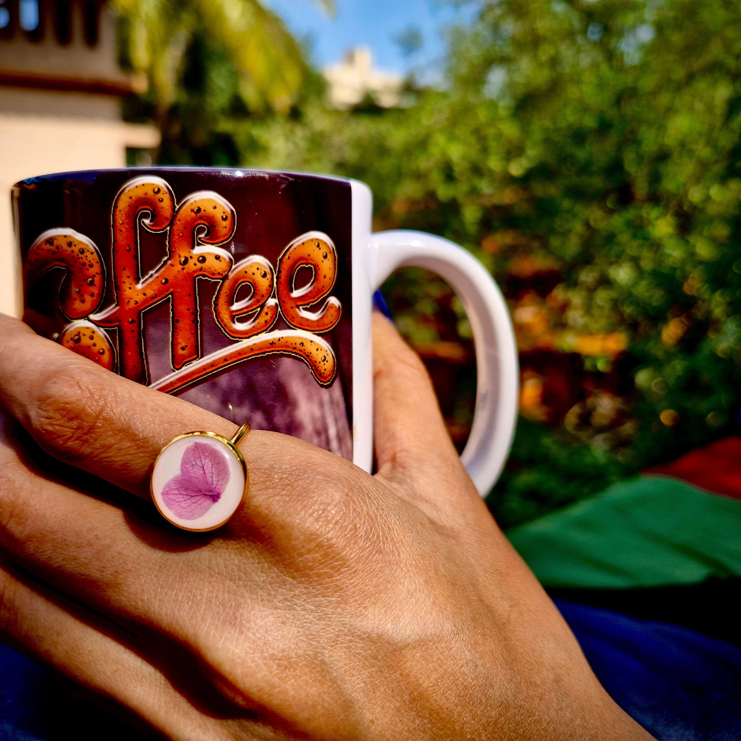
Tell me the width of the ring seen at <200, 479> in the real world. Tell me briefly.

About 0.7 in.

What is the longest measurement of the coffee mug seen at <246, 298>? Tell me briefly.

It measures roughly 4.1 in.

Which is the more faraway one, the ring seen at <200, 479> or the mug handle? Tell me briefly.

the mug handle

